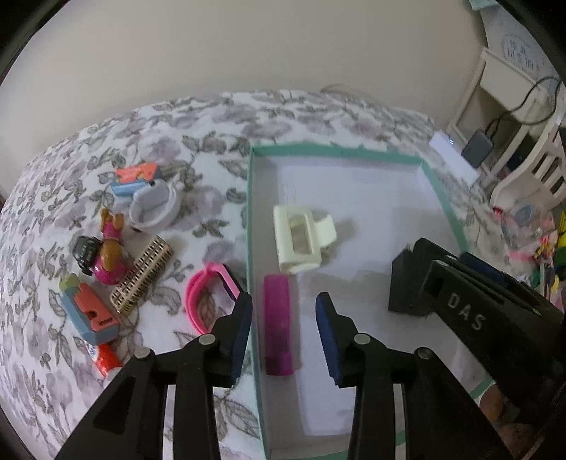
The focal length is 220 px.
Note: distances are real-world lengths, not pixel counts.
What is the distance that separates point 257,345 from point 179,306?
0.08m

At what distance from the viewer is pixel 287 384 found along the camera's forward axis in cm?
14.1

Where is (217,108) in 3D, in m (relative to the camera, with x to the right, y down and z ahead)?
(-0.113, -0.233, 0.312)

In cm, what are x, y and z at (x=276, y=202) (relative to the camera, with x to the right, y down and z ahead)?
(-0.6, -4.1, 21.8)

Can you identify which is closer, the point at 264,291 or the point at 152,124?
the point at 264,291

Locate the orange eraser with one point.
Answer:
(93, 313)

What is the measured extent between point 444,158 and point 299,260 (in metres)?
0.36

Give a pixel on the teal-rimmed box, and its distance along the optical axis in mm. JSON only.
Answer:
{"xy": [336, 149], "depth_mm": 229}

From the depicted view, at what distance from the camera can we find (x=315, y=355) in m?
0.15

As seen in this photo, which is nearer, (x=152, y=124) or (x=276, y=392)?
(x=276, y=392)

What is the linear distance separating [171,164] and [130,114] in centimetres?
26.9

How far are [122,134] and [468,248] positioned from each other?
0.56 meters

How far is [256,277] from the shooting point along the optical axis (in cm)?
17.9

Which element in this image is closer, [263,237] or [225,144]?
[263,237]

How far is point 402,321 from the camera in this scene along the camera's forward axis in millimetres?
165

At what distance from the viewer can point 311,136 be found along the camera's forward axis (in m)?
0.28

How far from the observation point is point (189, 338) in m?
0.15

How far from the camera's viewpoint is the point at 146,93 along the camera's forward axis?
0.33 m

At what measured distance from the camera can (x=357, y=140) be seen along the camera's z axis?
0.930 ft
